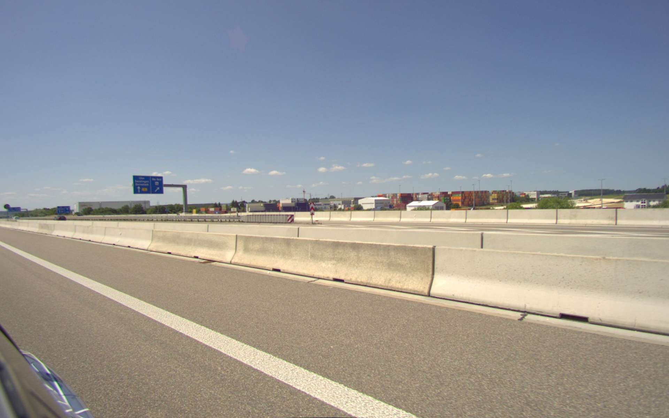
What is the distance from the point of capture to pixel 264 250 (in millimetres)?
9000

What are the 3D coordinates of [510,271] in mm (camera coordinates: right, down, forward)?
(2667, 909, 5126)

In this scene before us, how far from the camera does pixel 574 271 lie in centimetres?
463

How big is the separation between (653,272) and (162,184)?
280 feet

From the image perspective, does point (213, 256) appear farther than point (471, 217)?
No

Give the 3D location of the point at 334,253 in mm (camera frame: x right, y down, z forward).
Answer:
(106, 944, 7353)

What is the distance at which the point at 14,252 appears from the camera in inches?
587

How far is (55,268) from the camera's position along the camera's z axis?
32.4ft

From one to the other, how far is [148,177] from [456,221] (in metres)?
68.8

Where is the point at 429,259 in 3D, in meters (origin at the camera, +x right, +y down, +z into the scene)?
(1.71, 0.85, 5.91)

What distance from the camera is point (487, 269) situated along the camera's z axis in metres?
5.34

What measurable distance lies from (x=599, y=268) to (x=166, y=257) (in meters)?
11.7

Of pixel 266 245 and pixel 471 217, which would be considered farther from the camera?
pixel 471 217

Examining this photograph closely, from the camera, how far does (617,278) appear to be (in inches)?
171

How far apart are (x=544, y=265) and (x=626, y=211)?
2506cm

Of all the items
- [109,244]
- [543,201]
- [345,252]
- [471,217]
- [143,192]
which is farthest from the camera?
[143,192]

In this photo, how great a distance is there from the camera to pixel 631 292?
4.22m

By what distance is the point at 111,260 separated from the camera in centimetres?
1146

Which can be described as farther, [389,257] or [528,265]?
[389,257]

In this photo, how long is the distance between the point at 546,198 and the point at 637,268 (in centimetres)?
7385

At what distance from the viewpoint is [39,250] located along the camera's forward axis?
15.3 m

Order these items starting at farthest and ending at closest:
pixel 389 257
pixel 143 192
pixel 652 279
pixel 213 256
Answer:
1. pixel 143 192
2. pixel 213 256
3. pixel 389 257
4. pixel 652 279

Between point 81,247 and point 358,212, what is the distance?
28.4m
